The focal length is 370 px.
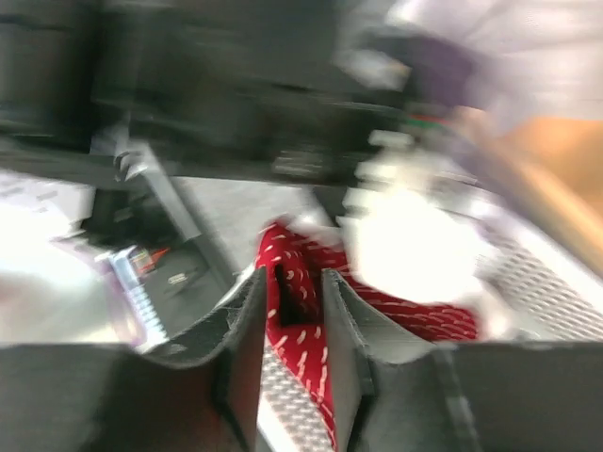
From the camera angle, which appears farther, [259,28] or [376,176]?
[376,176]

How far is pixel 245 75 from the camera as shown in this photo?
0.12 metres

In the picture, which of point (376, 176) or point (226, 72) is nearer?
point (226, 72)

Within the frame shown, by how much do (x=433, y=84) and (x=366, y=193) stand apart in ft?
0.21

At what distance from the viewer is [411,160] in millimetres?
188

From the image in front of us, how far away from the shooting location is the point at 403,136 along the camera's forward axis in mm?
188

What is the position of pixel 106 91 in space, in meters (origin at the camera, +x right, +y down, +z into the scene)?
(-0.076, -0.053, 0.144)

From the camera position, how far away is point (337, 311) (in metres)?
0.10

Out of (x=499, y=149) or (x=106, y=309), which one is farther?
(x=106, y=309)

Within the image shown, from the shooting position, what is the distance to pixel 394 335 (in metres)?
0.08

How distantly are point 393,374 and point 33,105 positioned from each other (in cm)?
15.4

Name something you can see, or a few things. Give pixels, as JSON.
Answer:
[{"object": "skirt", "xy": [301, 330]}]

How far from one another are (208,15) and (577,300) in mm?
294

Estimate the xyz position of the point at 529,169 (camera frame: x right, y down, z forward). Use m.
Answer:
(0.206, -0.052, 0.326)

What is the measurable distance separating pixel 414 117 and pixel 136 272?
0.47m

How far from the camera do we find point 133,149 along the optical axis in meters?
0.15

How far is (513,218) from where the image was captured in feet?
0.91

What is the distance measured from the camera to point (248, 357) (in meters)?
0.09
